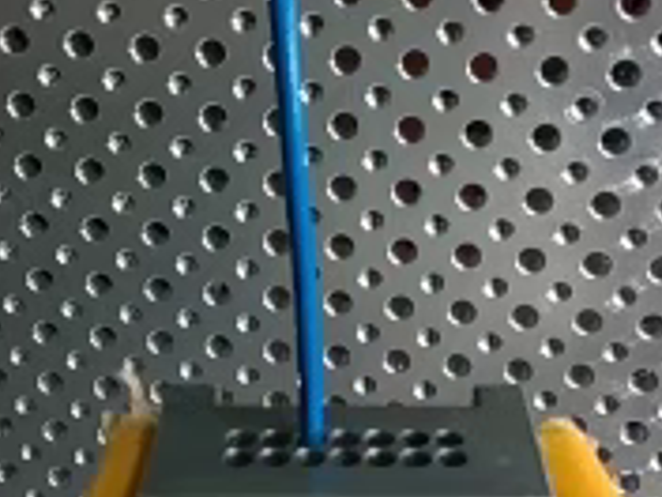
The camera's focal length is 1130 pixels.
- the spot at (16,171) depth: 36 cm
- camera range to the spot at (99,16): 34 cm
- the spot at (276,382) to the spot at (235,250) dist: 5 cm
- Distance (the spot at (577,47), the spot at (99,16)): 14 cm
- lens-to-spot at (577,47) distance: 33 cm
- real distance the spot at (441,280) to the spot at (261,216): 6 cm
